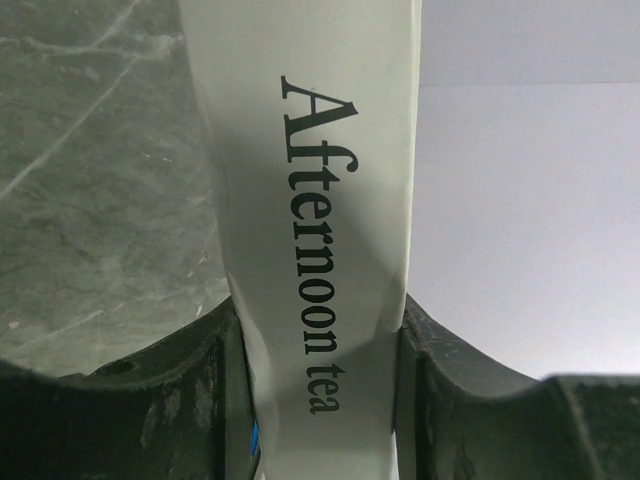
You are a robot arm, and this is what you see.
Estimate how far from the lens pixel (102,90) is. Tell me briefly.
Estimated at 0.248 metres.
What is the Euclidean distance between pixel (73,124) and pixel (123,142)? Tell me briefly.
About 0.030 metres.
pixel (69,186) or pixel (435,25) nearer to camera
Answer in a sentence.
The closer one is pixel (69,186).
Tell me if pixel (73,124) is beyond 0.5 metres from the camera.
no
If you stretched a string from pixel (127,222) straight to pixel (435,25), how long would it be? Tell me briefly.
Close to 0.484 metres.
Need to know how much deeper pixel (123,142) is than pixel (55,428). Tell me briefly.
Roughly 0.217 metres farther from the camera.
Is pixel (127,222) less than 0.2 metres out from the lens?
no
